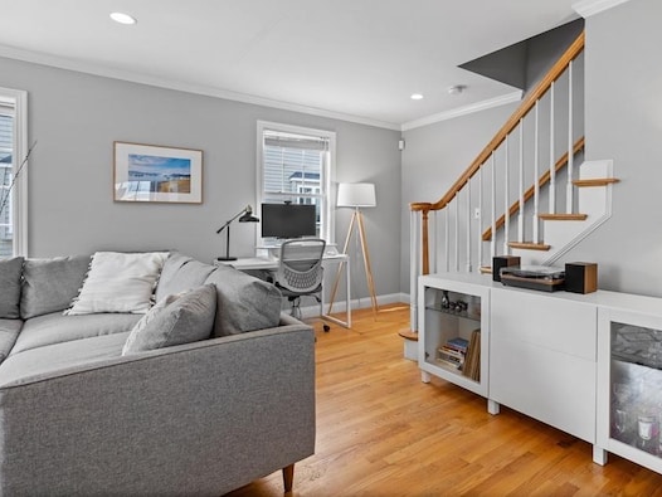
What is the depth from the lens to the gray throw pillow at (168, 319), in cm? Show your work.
Edges: (122, 355), (214, 286)
Physical size across the view ≈ 42.7 cm
Apparent size = sqrt((214 - 122)^2 + (355 - 286)^2) = 115 px
Focal length ≈ 400 px
Distance from the camera = focal length * physical size / apparent size = 400 * 42.7 / 115 = 148.5 cm
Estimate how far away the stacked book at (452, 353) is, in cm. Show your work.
Edges: (460, 337), (448, 365)
Physical size across the view ≈ 20.8 cm
Apparent size = sqrt((460 - 448)^2 + (365 - 337)^2) = 30 px
Distance from the camera = focal length * physical size / apparent size = 400 * 20.8 / 30 = 277.3 cm
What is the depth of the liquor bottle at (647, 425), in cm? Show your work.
Edges: (647, 404), (647, 452)
Physical size across the view ≈ 20.9 cm
Apparent size = 452 - 404 = 48 px
Distance from the camera = focal length * physical size / apparent size = 400 * 20.9 / 48 = 174.2 cm
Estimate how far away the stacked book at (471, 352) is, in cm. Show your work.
Edges: (475, 329), (473, 380)
Physical size across the view ≈ 32.9 cm
Apparent size = sqrt((475 - 473)^2 + (380 - 329)^2) = 51 px
Distance from the camera = focal length * physical size / apparent size = 400 * 32.9 / 51 = 258.0 cm
